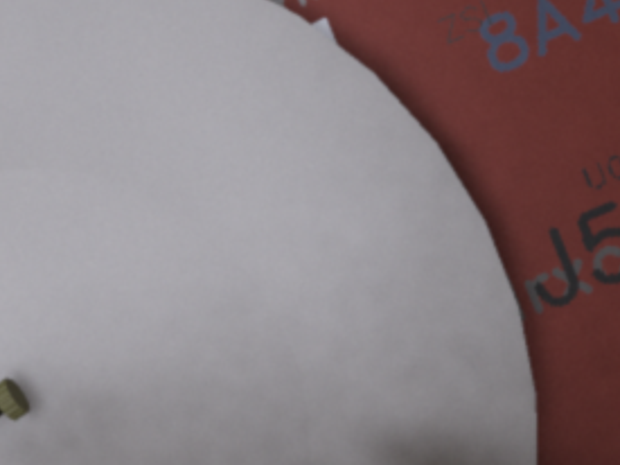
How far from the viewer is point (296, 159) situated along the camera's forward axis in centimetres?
21.4

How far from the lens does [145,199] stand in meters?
0.219

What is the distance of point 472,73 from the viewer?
227 millimetres

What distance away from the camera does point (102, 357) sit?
0.219 meters

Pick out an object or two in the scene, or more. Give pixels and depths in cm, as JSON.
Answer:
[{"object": "plate", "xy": [156, 355], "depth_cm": 22.0}, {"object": "bolt", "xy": [3, 405], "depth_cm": 20.8}]

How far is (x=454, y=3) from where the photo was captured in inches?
8.92
